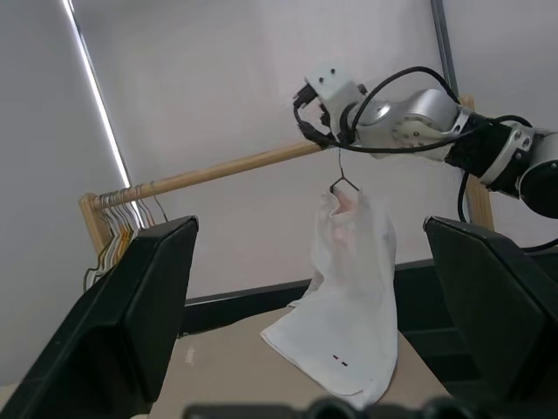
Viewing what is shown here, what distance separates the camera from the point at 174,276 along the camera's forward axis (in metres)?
0.081

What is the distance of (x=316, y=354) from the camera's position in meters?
0.539

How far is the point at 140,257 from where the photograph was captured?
73mm

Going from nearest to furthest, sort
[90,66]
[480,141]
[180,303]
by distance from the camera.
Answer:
[180,303] → [480,141] → [90,66]

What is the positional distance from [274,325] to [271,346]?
6.9 cm

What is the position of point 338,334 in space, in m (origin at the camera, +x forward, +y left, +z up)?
(0.571, -0.100, -0.208)

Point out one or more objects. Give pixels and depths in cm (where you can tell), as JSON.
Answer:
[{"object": "round wooden rail", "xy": [227, 171], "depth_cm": 72.2}, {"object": "thin dark wire hanger", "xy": [339, 183]}]

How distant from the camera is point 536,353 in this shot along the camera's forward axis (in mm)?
62

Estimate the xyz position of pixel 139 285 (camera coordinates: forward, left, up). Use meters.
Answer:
(0.066, 0.027, -0.015)

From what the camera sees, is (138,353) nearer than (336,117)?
Yes

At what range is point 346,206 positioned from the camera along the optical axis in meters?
0.632

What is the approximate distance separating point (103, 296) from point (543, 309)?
81mm

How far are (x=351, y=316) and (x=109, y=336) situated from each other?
579mm

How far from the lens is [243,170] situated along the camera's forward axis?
2.402ft

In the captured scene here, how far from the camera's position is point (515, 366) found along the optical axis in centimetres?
6.7

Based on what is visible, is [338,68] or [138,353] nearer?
[138,353]

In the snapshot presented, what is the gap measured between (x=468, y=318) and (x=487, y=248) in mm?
19

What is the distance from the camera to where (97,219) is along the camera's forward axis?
726 mm
